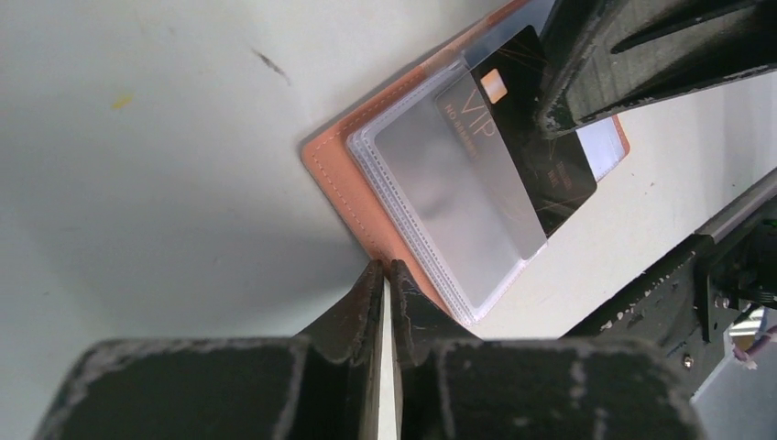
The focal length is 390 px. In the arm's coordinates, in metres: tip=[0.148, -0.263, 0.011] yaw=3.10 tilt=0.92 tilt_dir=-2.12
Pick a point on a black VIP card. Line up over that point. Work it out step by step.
Black VIP card: at (486, 105)
Where the gripper would land: (379, 266)
Offset right in the picture ~ 0.040 m
Offset up in the picture ~ 0.062 m
Picture right, in the arm's axes = (cos(yaw), sin(yaw)) = (cos(3.10), sin(3.10)) = (-0.999, 0.042)
Picture up, in the arm's axes = (-sin(yaw), cos(yaw)) = (-0.042, -0.999)
Move = offset right * picture right + offset up * picture up = 0.040 * (-0.999, 0.042) + 0.062 * (-0.042, -0.999) = (-0.043, -0.060) m
Goal = tip + move = (0.148, -0.263) + (-0.043, -0.060) = (0.105, -0.323) m
Distance to move = sqrt((-0.043)**2 + (-0.060)**2) = 0.074 m
Lined up before moving (within 0.02 m)? 0.074 >= 0.02, so no
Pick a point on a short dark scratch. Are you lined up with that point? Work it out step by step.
Short dark scratch: at (270, 64)
Where the gripper would land: (379, 266)
Offset right in the picture ~ -0.040 m
Offset up in the picture ~ 0.070 m
Picture right, in the arm's axes = (cos(yaw), sin(yaw)) = (cos(3.10), sin(3.10)) = (-0.999, 0.042)
Picture up, in the arm's axes = (-sin(yaw), cos(yaw)) = (-0.042, -0.999)
Move = offset right * picture right + offset up * picture up = -0.040 * (-0.999, 0.042) + 0.070 * (-0.042, -0.999) = (0.037, -0.072) m
Goal = tip + move = (0.148, -0.263) + (0.037, -0.072) = (0.185, -0.335) m
Distance to move = sqrt(0.037**2 + (-0.072)**2) = 0.081 m
Lined up (within 0.02 m)? 0.081 >= 0.02, so no
